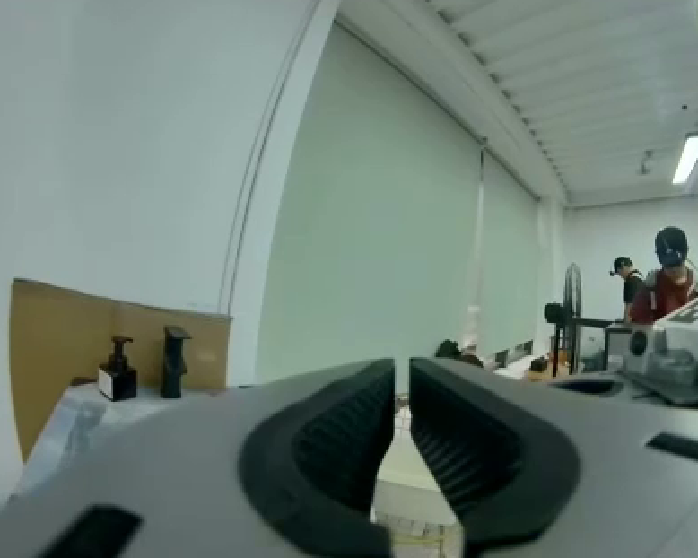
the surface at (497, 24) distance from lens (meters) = 1.08
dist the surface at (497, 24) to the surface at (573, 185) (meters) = 2.87
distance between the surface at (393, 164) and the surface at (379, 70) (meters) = 0.59
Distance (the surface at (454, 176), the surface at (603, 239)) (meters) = 2.85
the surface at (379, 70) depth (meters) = 1.28
